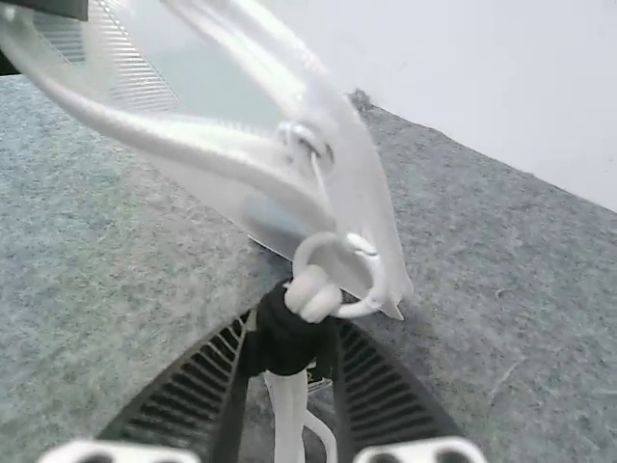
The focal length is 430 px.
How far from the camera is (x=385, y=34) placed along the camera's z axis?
1.333 feet

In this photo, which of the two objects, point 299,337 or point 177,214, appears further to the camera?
point 177,214

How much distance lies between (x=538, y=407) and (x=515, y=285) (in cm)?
7.9

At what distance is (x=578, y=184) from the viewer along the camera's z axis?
1.107ft

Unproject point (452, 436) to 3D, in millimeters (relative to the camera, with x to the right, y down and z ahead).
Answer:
(25, 37, 79)

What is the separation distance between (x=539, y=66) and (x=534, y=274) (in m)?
0.16

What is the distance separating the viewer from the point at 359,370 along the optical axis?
0.336ft

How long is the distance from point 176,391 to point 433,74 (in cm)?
36.6

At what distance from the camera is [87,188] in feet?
1.01

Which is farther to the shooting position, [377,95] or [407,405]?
[377,95]

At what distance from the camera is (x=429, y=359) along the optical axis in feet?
0.75

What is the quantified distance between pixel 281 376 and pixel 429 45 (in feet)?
1.12

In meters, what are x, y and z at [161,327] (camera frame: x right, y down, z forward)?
(-0.083, 0.051, 0.232)

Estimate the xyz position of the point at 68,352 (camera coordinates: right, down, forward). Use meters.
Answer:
(-0.124, 0.060, 0.218)

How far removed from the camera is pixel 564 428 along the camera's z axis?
8.12 inches

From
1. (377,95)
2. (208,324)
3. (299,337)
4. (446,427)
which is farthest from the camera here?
(377,95)

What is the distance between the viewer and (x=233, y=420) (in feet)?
0.32

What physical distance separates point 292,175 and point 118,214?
0.23 m

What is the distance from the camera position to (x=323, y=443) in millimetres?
174

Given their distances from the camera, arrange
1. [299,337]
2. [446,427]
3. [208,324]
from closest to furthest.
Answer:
[446,427] → [299,337] → [208,324]

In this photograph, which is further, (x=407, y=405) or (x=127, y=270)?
(x=127, y=270)

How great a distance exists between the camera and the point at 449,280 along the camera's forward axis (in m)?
0.27

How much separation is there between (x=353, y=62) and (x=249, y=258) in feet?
0.86
